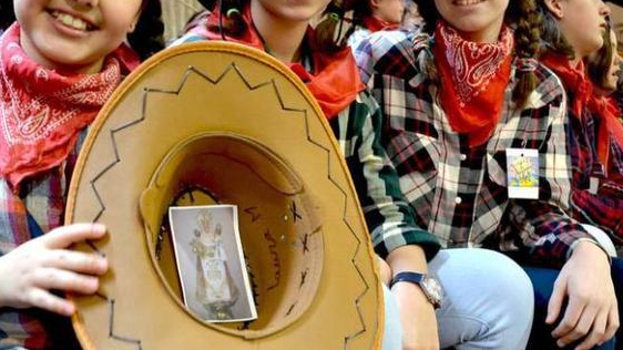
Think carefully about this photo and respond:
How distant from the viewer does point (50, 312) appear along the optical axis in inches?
33.0

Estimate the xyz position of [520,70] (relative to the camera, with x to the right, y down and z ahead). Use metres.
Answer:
(0.40, -0.20, 1.52)

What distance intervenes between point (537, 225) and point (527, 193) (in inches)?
2.5

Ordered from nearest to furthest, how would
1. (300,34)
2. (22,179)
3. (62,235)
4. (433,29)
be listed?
(62,235) < (22,179) < (300,34) < (433,29)

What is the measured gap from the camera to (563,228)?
55.2 inches

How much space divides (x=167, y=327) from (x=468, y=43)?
0.91 m

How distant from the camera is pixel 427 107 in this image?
1434 millimetres

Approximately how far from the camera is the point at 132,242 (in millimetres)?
733

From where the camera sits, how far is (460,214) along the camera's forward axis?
144cm

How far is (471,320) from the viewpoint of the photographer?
1221mm

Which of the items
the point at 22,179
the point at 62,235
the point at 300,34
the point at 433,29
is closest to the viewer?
the point at 62,235

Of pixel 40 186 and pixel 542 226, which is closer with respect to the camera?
pixel 40 186

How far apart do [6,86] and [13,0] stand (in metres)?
0.16

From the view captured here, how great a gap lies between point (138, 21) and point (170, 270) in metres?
0.42

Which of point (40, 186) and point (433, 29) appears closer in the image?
point (40, 186)

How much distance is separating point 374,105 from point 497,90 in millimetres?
248

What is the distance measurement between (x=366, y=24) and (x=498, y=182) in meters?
0.98

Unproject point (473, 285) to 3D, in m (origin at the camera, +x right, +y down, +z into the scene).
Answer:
(0.25, 0.17, 1.22)

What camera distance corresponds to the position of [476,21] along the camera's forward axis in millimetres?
1457

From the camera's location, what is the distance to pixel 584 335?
4.13ft

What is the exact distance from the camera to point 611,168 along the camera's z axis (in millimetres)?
2123

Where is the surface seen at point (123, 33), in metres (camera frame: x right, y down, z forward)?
(-0.23, -0.17, 0.93)

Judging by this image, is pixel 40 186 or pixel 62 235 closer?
pixel 62 235
